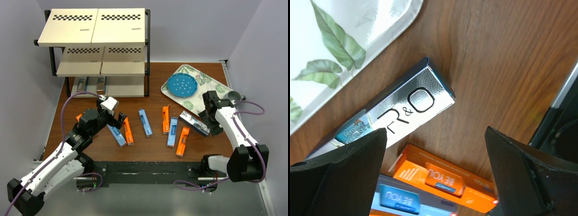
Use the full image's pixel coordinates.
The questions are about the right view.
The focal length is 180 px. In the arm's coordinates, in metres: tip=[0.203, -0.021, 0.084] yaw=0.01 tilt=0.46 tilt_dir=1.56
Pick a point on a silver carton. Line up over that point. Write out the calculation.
Silver carton: at (407, 108)
Where the gripper would land: (435, 113)
Error right in the picture ≈ -0.028 m
Error up in the picture ≈ 0.006 m
Picture right, in the arm's axes = (cos(yaw), sin(yaw)) = (cos(0.01), sin(0.01)) = (1.000, 0.010)
Picture up, in the arm's axes = (-sin(yaw), cos(yaw)) = (-0.010, 1.000)
Move = error right × picture right + error up × picture up = -0.028 × (1.000, 0.010) + 0.006 × (-0.010, 1.000) = (-0.028, 0.006) m
Target = tip + move = (0.203, -0.021) + (-0.028, 0.006) = (0.175, -0.015) m
Length of the move = √((-0.028)² + 0.006²) = 0.029 m
Already lined up (within 0.02 m)? 0.029 ≥ 0.02, so no
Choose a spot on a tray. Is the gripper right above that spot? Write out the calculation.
Tray: at (358, 27)
Where the gripper would land: (435, 113)
Error right in the picture ≈ -0.077 m
Error up in the picture ≈ 0.083 m
Picture right, in the arm's axes = (cos(yaw), sin(yaw)) = (cos(0.01), sin(0.01)) = (1.000, 0.010)
Picture up, in the arm's axes = (-sin(yaw), cos(yaw)) = (-0.010, 1.000)
Move = error right × picture right + error up × picture up = -0.077 × (1.000, 0.010) + 0.083 × (-0.010, 1.000) = (-0.078, 0.082) m
Target = tip + move = (0.203, -0.021) + (-0.078, 0.082) = (0.125, 0.061) m
Length of the move = √((-0.078)² + 0.082²) = 0.113 m
Lined up (within 0.02 m)? 0.113 ≥ 0.02, so no
